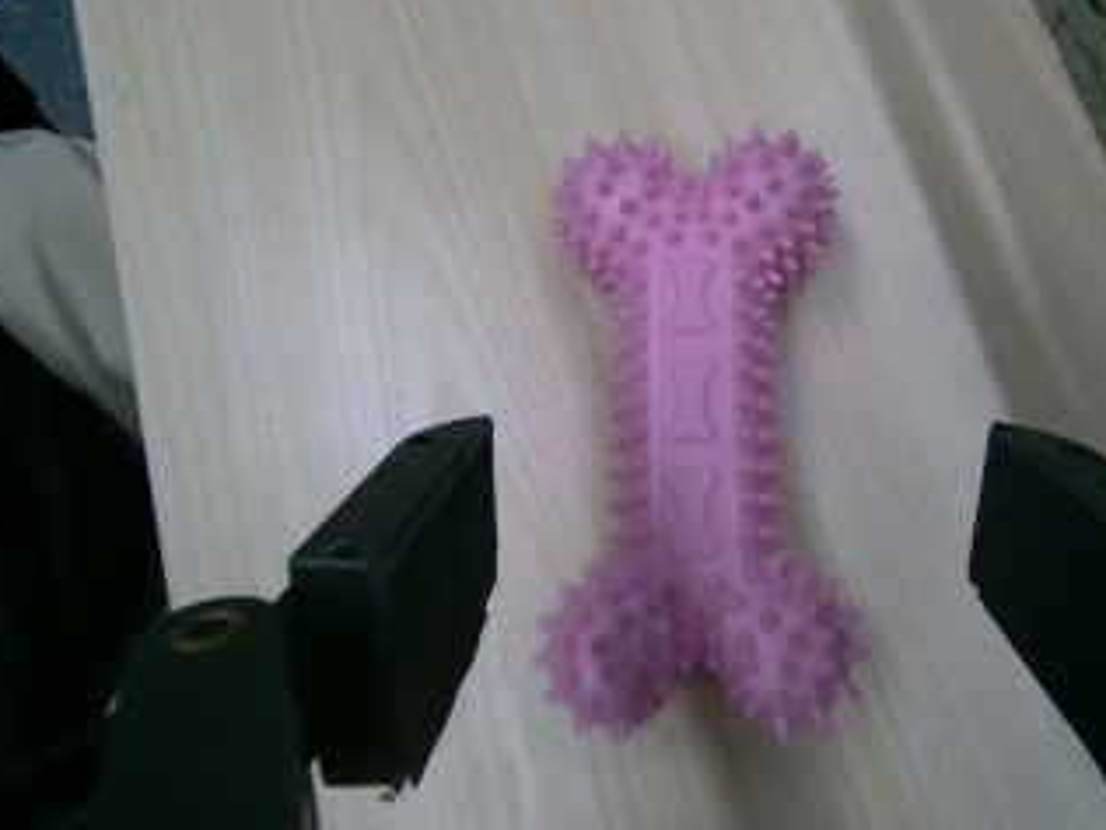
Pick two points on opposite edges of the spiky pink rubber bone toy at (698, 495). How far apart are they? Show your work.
Physical size ≈ 9.4 cm
Endpoints: (698, 180), (698, 667)
Size in pixels = 667 − 180 = 487 px
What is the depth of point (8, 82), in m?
0.415
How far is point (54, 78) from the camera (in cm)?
98.6
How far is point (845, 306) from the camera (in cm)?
17.1
